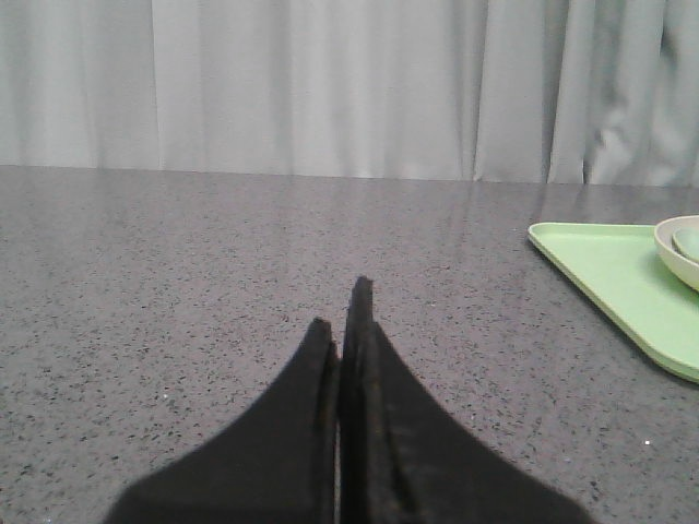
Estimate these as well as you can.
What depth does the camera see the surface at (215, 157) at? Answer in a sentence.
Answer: The surface at (215, 157) is at a depth of 75.0 cm.
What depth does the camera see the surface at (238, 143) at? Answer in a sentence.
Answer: The surface at (238, 143) is at a depth of 74.5 cm.
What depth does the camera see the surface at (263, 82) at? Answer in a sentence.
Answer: The surface at (263, 82) is at a depth of 72.2 cm.
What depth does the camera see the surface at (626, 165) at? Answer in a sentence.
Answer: The surface at (626, 165) is at a depth of 78.5 cm.
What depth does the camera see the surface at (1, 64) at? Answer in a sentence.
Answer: The surface at (1, 64) is at a depth of 70.3 cm.
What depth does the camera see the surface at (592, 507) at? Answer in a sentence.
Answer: The surface at (592, 507) is at a depth of 21.7 cm.
